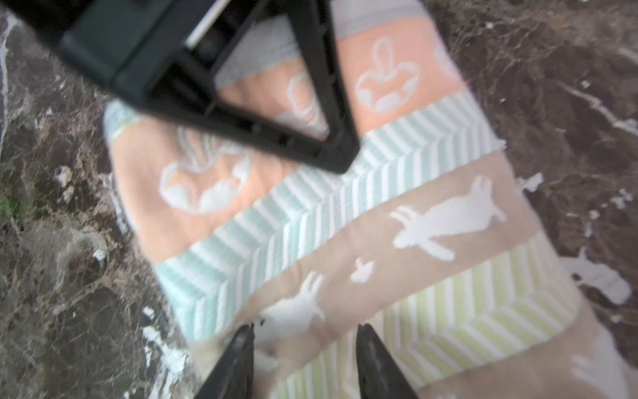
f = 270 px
<question>How far is the surface at column 42, row 81 from the surface at column 44, row 63?</question>
<answer>~1.7 centimeters</answer>
<question>How far is the surface at column 387, row 235 from the surface at column 388, row 172?</question>
<answer>~2.4 centimeters</answer>
<question>How far is the surface at column 576, row 216 from the surface at column 178, row 377?</question>
<answer>~21.0 centimeters</answer>
<question>I want to know how far the surface at column 584, row 230 is from the camera.</question>
<answer>~13.2 centimeters</answer>
